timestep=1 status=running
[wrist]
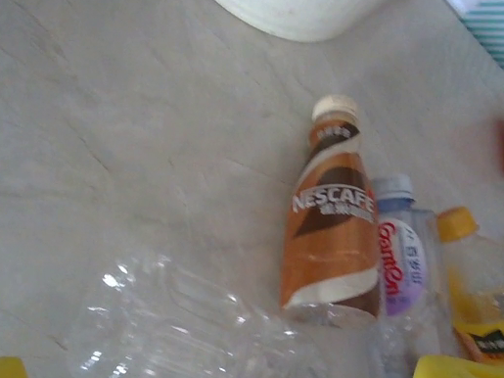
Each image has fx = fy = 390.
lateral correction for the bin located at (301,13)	Right.
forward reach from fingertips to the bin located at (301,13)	9.7 inches.
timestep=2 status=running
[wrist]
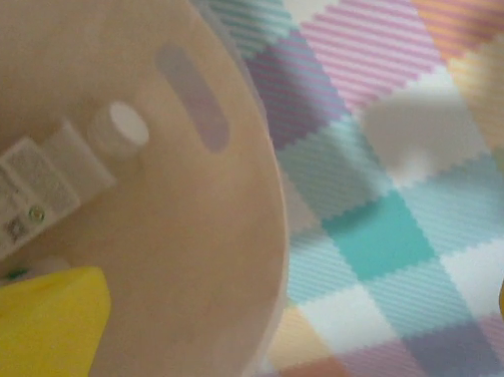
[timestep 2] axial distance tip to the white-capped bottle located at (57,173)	6.8 inches.
